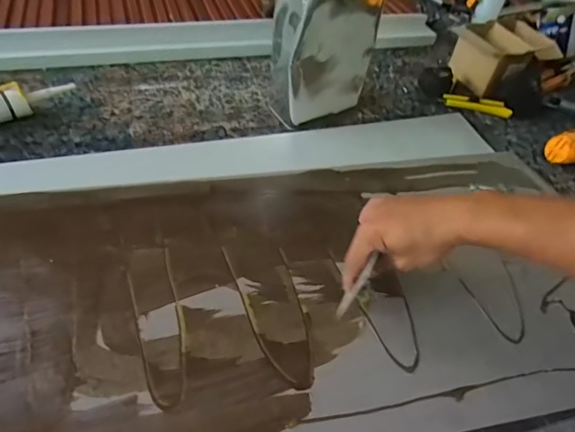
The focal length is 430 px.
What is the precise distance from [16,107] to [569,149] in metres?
0.967

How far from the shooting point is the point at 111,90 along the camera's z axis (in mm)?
860

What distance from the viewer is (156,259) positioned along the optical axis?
521 millimetres

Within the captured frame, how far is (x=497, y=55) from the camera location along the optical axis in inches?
36.39

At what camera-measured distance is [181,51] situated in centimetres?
98.4

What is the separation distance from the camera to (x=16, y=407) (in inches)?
15.43

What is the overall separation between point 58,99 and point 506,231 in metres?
0.803

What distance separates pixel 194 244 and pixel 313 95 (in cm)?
39.5

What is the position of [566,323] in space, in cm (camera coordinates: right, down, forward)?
(36.3, 14.1, 55.8)

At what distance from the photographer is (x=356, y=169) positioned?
0.736 metres

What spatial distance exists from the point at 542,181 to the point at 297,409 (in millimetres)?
605

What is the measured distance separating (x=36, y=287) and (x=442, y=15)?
1.306 meters

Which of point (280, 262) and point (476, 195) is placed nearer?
point (476, 195)

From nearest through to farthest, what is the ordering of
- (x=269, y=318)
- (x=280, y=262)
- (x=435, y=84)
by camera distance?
(x=269, y=318) < (x=280, y=262) < (x=435, y=84)

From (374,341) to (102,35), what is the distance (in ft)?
2.777

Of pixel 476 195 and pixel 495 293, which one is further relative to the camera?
pixel 495 293

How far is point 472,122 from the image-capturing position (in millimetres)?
891

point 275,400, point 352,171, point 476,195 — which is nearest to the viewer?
point 476,195

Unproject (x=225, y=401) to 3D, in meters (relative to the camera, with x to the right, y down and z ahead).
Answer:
(-0.065, 0.194, 0.428)

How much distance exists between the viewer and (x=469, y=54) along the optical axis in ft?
3.210

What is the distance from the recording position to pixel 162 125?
792mm

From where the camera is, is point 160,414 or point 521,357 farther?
point 521,357

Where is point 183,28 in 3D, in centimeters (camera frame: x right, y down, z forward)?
(-23.0, -40.9, 97.9)
